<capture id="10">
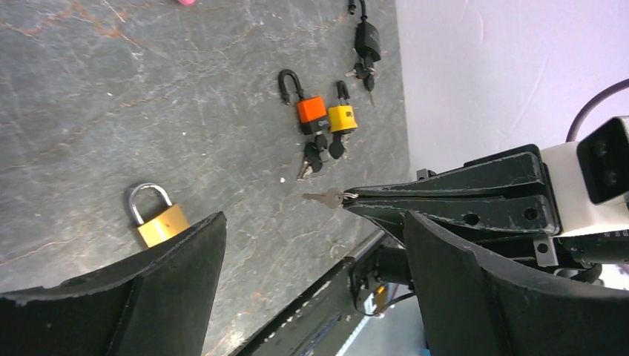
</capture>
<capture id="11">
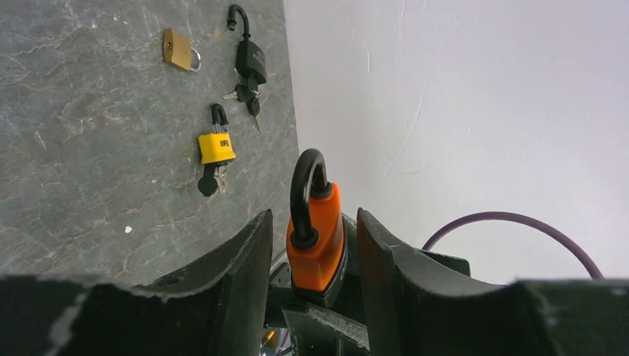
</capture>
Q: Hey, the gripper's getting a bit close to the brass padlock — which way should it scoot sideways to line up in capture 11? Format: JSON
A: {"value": "left"}
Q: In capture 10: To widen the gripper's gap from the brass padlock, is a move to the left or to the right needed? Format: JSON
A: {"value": "right"}
